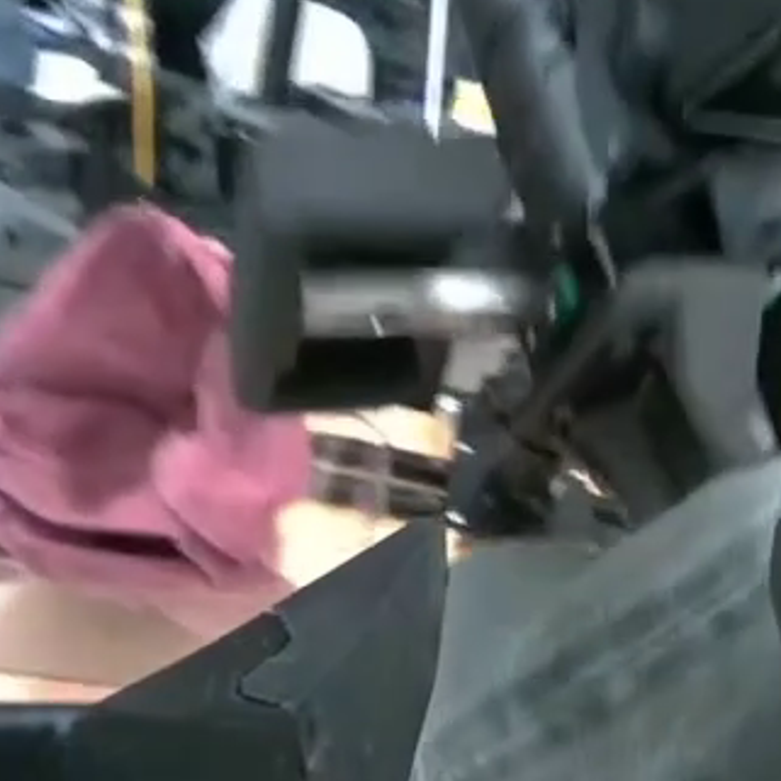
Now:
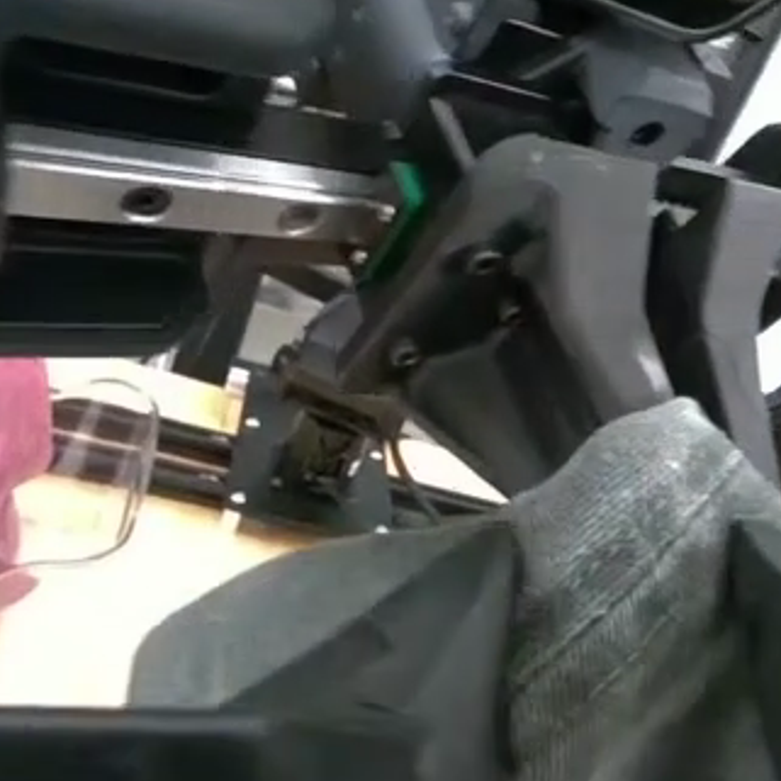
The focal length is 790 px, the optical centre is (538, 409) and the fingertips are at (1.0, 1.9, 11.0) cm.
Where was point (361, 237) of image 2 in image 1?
[532, 319]
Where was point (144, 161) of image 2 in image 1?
[387, 289]
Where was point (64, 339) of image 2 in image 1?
[328, 401]
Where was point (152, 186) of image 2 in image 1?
[391, 305]
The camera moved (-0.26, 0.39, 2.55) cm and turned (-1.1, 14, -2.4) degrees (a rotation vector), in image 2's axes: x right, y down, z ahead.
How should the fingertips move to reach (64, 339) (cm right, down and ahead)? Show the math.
In image 1: (328, 401)
Lens distortion: too large to triangulate
Depth by eye ≈ 11.1 cm
Right of the camera = (x − centre x) × depth / focal length = (64 − 538) × 11.1 / 790 = -6.7 cm
Down from the camera = (y − centre y) × depth / focal length = (339 − 409) × 11.1 / 790 = -1.0 cm
Offset = (right, down, depth) − fingertips = (-6.7, -1.0, 11.1) − (1.0, 1.9, 11.0) = (-7.7, -2.9, 0.1) cm
Between the fingers? no
